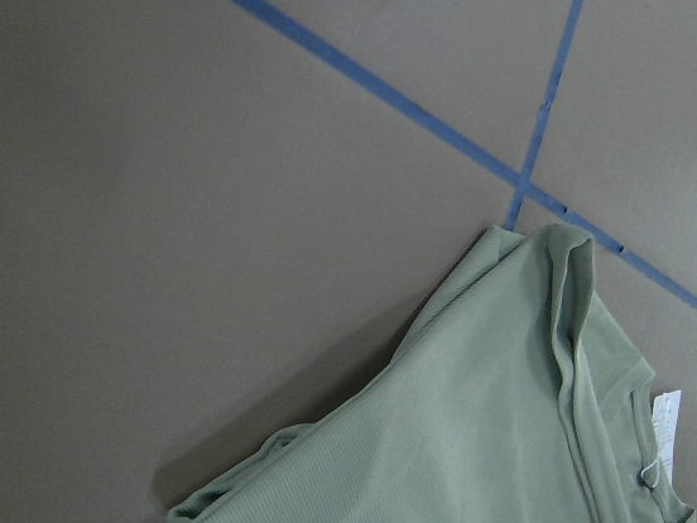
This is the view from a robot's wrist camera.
A string stretched from pixel x=102, y=296 to pixel x=91, y=401 would measure 5 cm.
A string stretched from pixel x=648, y=517 to pixel x=86, y=354 would measure 49 cm.
A string stretched from pixel x=400, y=167 to pixel x=690, y=66 would measure 33 cm.
Relative to the camera, pixel x=91, y=401 sits at a depth of 26 cm.
From where the picture was taken, pixel x=648, y=517 is about 51 cm away.
Along the viewing axis, pixel x=690, y=66 lies beyond pixel x=102, y=296 by 24 cm.
Pixel x=86, y=354 has a depth from the camera of 25 cm.
The distance between the camera and pixel x=400, y=167 comes out to 33 cm.
